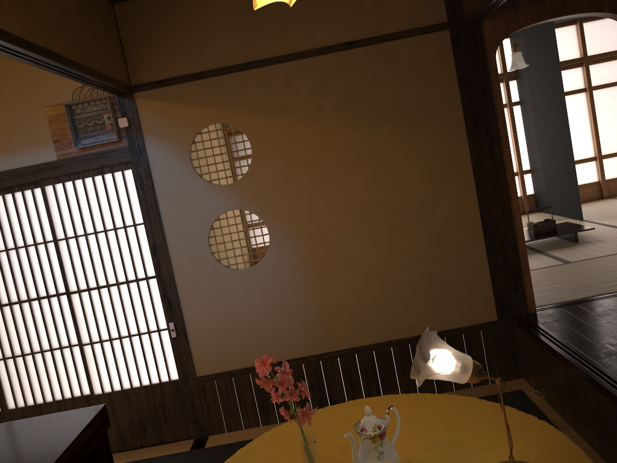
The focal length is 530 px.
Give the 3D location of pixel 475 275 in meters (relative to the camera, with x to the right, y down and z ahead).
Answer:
(1.15, 0.41, 3.68)

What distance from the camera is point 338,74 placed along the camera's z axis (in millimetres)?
3560

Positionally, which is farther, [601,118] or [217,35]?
[601,118]

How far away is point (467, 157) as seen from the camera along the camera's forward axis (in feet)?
11.8

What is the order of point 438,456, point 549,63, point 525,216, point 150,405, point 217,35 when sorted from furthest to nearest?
point 525,216 → point 549,63 → point 150,405 → point 217,35 → point 438,456

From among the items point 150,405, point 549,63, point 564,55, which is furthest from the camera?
point 564,55

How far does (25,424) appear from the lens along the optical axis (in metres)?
2.07

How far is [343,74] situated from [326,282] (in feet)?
4.63

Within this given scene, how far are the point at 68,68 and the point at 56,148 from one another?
1127 mm

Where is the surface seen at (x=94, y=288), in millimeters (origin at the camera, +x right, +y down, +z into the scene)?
(-1493, 505, 3723)

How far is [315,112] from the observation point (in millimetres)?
3583

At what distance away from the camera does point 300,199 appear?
364cm

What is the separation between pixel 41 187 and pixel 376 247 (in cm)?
233

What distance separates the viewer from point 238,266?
6.86 m

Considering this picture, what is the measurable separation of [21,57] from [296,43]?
5.71ft

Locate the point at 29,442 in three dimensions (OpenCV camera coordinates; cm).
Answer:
(-99, 80, 189)

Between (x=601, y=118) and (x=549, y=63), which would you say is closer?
(x=549, y=63)

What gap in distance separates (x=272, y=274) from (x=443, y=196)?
4.21ft

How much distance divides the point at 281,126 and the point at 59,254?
177 centimetres

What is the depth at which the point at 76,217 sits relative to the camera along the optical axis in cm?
553

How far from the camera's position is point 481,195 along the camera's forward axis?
3620mm

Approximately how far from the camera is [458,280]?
368 centimetres

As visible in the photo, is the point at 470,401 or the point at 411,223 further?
the point at 411,223
